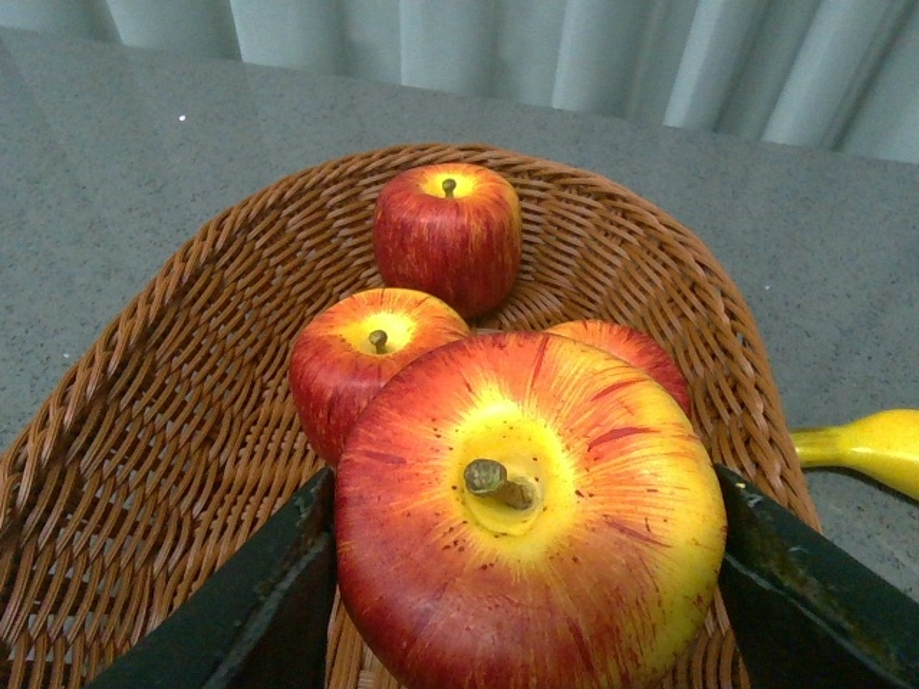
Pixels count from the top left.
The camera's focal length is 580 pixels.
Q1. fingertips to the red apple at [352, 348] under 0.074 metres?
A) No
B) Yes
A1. A

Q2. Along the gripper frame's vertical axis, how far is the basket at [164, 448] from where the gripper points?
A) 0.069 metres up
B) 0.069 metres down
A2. B

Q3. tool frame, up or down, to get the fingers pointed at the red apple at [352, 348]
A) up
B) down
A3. B

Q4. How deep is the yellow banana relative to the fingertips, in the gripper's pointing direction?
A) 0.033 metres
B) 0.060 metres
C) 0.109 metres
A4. C

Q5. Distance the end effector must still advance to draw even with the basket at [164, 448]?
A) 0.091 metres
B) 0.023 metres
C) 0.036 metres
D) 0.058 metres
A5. A

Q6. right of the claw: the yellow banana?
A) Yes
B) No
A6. A

